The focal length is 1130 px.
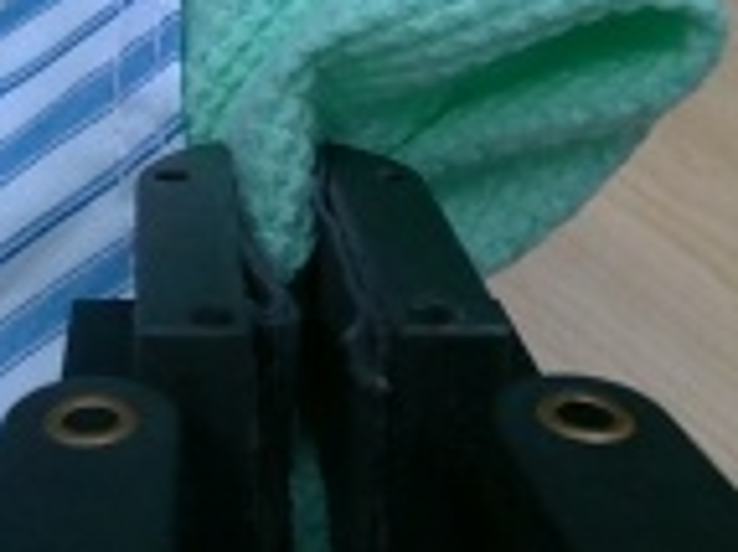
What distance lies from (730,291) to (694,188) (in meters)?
0.03

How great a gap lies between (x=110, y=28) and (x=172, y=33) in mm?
11

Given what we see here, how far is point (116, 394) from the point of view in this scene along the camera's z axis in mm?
68

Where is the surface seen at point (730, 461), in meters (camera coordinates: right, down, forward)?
(0.069, 0.036, 0.240)

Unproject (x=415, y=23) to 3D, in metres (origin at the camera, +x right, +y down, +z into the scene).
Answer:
(0.004, -0.021, 0.092)

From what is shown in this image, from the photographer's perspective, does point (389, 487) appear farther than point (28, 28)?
No

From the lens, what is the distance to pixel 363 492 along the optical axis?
0.08 m

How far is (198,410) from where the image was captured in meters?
0.07

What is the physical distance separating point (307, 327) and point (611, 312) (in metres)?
0.17

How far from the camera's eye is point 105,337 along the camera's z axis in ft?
0.27

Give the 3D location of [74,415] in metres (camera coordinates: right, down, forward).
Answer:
(-0.018, 0.008, 0.067)

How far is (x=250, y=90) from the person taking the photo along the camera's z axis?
0.314 ft

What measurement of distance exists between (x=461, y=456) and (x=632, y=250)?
0.19 m

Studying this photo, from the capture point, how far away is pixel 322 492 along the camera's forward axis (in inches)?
3.58

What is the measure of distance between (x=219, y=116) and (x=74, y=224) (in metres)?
0.03

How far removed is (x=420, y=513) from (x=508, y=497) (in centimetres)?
1.1

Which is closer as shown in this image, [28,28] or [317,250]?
[317,250]

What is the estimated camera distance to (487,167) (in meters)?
0.11

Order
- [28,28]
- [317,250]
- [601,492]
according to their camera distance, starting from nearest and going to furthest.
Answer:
[601,492], [317,250], [28,28]

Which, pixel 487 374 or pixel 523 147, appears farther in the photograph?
pixel 523 147

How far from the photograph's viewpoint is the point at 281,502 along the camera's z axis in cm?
8.8

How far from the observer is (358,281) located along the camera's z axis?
0.08 m

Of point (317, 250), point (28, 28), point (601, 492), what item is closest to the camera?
point (601, 492)
